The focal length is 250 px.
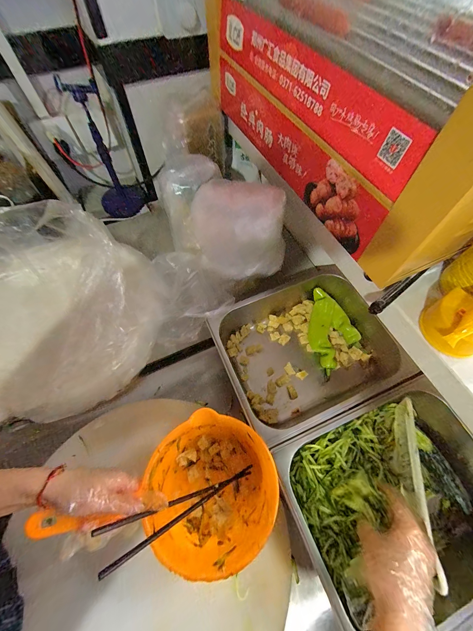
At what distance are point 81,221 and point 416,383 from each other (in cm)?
63.0

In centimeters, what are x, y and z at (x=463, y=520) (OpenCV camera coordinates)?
(37.3, 33.8, 41.6)

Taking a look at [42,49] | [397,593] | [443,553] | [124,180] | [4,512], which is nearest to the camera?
[397,593]

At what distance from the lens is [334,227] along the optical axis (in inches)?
14.73

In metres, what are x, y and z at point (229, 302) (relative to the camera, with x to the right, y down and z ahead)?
(-0.013, -0.026, 0.517)

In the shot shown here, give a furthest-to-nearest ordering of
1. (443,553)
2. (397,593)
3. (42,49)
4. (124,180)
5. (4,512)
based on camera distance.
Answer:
(124,180), (42,49), (443,553), (4,512), (397,593)

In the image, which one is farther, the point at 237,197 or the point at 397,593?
the point at 237,197

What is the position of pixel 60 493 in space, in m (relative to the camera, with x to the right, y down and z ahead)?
(-0.212, 0.214, 0.305)

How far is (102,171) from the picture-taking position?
0.72 m

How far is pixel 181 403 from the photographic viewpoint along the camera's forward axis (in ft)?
1.75

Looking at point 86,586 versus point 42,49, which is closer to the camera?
point 86,586

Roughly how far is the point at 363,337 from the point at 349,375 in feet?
0.29

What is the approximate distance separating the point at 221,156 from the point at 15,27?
452mm

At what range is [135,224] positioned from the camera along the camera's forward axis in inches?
29.11

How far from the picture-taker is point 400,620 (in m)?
0.24

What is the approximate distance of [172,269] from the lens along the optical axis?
51.3 cm

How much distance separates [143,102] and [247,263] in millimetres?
482

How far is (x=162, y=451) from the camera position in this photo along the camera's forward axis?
369 mm

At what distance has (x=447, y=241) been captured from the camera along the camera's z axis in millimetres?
299

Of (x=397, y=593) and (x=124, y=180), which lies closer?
(x=397, y=593)

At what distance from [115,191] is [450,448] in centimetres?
102.5

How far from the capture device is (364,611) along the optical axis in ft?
0.94

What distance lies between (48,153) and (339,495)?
0.96 m
